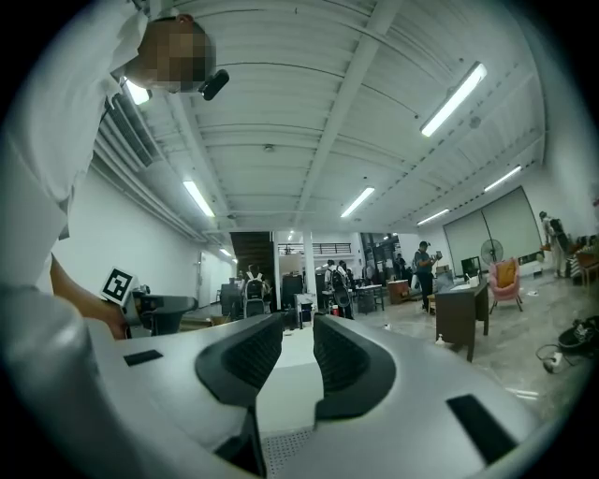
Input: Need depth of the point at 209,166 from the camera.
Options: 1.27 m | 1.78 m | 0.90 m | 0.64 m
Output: 1.78 m
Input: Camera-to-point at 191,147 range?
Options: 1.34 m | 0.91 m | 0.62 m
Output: 1.34 m
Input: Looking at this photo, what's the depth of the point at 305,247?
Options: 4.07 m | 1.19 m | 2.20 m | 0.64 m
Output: 4.07 m
